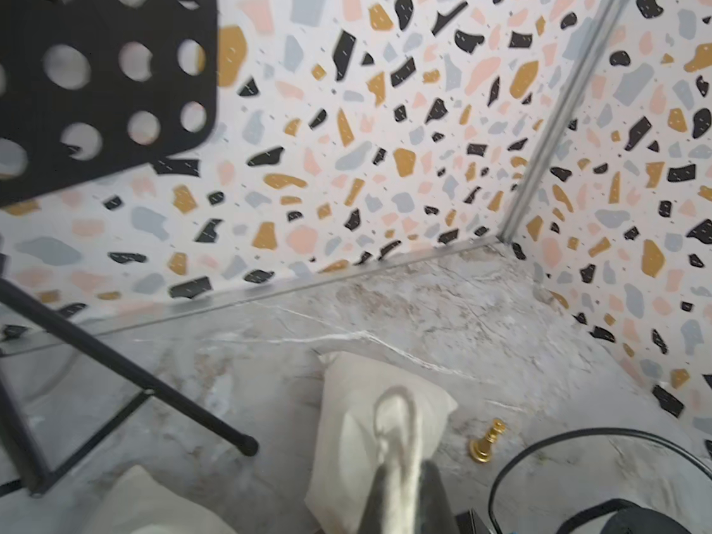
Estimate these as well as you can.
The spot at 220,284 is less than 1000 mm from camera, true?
Yes.
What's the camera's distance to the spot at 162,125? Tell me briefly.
338 mm, roughly.
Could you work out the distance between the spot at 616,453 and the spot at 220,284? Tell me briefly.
Somewhere around 644 mm.
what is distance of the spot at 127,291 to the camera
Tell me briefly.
About 637 mm from the camera.
